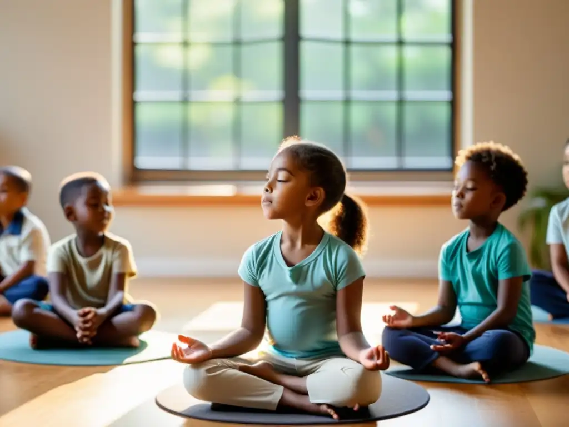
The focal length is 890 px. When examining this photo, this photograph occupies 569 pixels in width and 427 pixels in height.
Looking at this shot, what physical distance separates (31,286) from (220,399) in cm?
182

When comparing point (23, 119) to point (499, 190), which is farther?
point (23, 119)

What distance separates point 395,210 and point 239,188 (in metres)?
0.94

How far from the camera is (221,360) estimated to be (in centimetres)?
202

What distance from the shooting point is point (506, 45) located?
5.12 metres

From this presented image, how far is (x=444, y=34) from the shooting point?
17.8 ft

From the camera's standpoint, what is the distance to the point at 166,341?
2.93m

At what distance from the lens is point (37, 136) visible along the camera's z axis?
17.1 feet

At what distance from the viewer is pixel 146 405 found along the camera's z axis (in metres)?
2.05

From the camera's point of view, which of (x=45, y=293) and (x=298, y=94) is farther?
(x=298, y=94)

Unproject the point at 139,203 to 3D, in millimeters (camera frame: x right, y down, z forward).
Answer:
(-835, -59, 5141)

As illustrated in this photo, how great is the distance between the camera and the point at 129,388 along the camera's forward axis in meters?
2.23

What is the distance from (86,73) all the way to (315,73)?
1362 mm

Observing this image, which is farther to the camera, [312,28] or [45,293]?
[312,28]

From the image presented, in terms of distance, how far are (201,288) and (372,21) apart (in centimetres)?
200

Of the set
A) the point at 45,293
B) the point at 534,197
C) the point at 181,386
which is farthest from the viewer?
the point at 534,197

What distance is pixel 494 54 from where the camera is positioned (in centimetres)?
512

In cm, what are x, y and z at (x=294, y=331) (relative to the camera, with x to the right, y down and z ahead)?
(2, 27, 208)

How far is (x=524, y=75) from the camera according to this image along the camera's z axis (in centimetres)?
511

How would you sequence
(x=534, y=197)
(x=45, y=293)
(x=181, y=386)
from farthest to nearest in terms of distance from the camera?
(x=534, y=197) > (x=45, y=293) > (x=181, y=386)

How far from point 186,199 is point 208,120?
618 mm

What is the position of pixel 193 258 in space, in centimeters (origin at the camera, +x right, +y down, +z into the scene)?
(-53, 26, 523)

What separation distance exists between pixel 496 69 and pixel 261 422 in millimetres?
3703
